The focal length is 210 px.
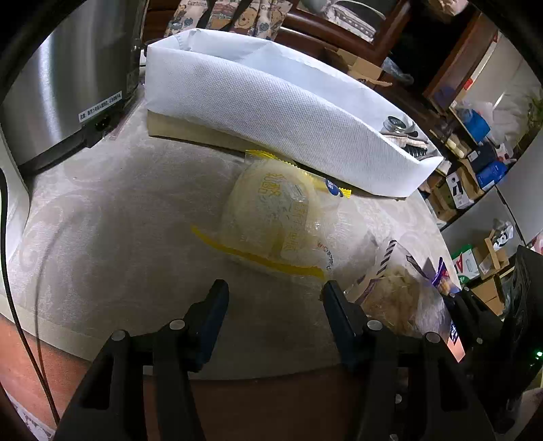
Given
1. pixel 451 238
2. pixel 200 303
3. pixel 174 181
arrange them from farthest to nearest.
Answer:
pixel 451 238, pixel 174 181, pixel 200 303

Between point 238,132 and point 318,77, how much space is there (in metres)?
0.161

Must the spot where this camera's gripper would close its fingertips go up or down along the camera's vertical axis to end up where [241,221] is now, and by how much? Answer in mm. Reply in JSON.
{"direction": "up", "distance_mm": 41}

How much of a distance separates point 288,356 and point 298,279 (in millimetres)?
56

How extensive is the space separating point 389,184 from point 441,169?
134.8 cm

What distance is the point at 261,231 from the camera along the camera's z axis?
123 millimetres

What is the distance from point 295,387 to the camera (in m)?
0.106

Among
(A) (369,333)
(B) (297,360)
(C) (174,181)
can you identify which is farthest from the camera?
(C) (174,181)

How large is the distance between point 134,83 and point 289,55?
19.1cm

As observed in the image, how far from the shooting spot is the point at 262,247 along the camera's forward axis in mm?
122

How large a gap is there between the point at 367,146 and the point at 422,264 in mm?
172

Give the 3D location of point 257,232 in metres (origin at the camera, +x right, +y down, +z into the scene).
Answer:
(-0.010, 0.001, 0.122)

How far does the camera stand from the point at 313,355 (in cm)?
12.1

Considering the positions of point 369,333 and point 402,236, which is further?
point 402,236

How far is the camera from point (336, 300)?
96 millimetres

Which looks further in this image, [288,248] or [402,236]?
[402,236]

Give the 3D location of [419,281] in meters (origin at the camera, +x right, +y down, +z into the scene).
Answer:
(0.112, 0.039, 0.132)

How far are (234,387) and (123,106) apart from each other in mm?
281

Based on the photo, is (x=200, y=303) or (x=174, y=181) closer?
(x=200, y=303)

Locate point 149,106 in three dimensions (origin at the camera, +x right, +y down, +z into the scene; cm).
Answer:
(-11.3, -11.2, 13.8)

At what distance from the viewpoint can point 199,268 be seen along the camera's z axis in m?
0.130

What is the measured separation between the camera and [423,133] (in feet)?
0.755

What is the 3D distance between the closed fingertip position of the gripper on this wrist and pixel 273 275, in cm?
1.5

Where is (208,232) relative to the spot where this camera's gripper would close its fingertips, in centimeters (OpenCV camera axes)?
(-4.8, -3.4, 1.5)

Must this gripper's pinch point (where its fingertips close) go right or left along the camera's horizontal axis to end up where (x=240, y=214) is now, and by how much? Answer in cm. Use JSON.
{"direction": "left", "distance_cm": 2.1}

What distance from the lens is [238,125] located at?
15.0cm

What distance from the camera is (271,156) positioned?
158 mm
